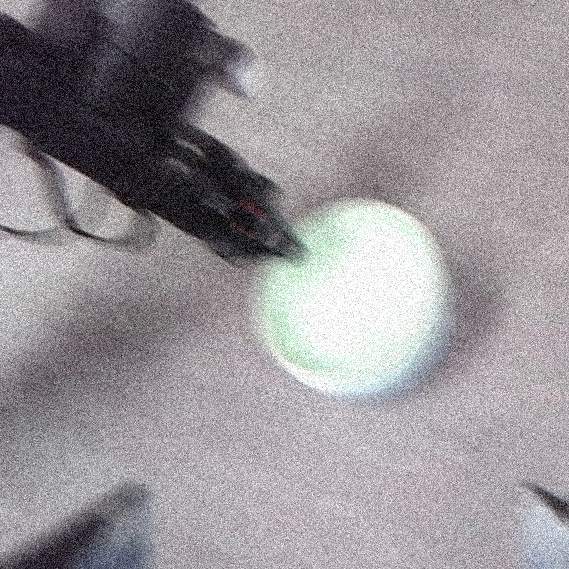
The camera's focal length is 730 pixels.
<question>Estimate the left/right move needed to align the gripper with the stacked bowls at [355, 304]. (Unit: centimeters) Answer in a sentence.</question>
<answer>Compared with the fingertips, the stacked bowls at [355, 304] sits off to the side by 1.4 cm to the right.</answer>
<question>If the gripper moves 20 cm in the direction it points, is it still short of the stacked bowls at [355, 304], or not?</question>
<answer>yep</answer>
